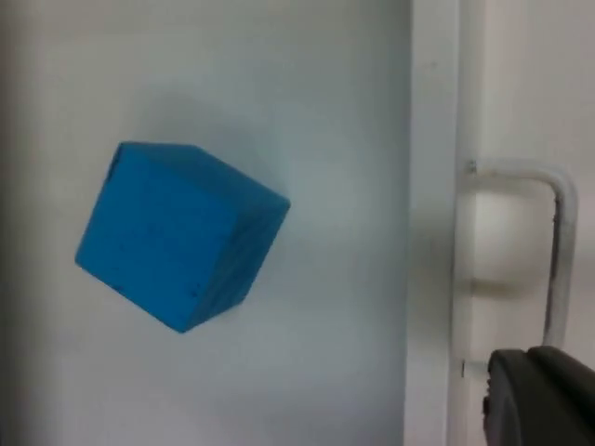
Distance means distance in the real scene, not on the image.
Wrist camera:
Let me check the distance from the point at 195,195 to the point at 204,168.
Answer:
About 32 millimeters, straight-line.
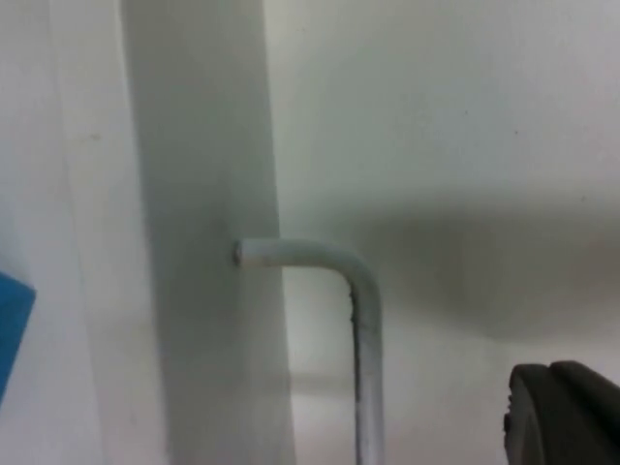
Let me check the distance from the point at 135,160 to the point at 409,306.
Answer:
About 87 millimeters, straight-line.
